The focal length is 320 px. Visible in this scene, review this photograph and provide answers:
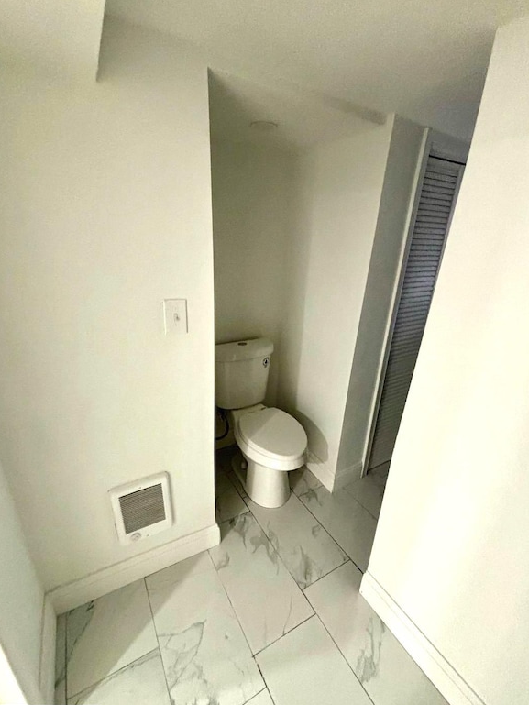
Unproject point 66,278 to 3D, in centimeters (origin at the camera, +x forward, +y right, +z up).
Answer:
(93, -58, 22)

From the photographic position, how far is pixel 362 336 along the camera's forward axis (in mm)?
1587

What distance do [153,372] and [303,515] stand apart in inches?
46.3

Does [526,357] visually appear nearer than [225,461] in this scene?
Yes

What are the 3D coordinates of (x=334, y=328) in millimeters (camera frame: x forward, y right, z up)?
(1682, 367, 125)

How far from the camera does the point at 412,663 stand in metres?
1.13

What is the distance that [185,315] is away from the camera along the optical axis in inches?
44.2

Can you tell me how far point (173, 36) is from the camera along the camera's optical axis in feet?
2.92

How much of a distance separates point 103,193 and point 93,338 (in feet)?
1.40

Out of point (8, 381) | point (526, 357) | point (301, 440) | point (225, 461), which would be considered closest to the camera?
point (526, 357)

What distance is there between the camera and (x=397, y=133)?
1.28m

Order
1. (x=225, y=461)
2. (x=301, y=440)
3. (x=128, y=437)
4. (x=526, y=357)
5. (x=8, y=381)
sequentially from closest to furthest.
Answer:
(x=526, y=357), (x=8, y=381), (x=128, y=437), (x=301, y=440), (x=225, y=461)

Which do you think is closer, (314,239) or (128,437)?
(128,437)

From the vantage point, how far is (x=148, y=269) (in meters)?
1.02

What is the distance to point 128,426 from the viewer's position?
1.16m

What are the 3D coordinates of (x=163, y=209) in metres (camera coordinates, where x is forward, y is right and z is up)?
(1.00, -0.31, 0.44)

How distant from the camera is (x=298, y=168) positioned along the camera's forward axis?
173 cm

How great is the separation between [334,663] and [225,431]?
1.22m

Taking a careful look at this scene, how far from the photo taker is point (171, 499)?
1343 millimetres

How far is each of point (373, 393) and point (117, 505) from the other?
1.37 metres

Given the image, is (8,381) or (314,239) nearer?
(8,381)

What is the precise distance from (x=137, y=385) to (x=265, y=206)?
124 cm

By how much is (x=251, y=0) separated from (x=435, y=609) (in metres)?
1.81
